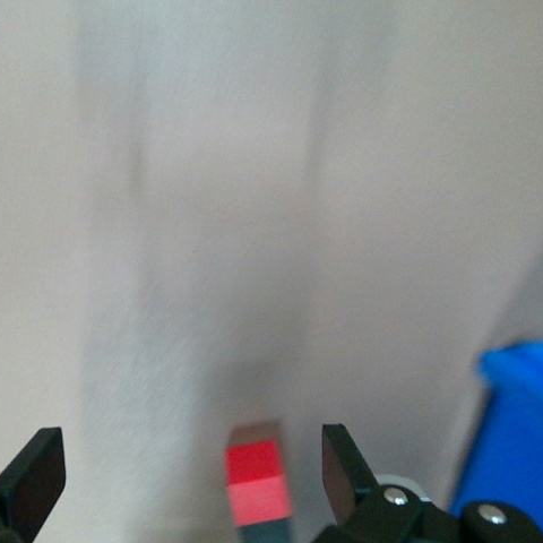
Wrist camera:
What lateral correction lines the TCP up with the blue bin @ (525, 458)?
Right: 194 mm.
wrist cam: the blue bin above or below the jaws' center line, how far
Down: 62 mm.
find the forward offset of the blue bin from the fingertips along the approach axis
88 mm.
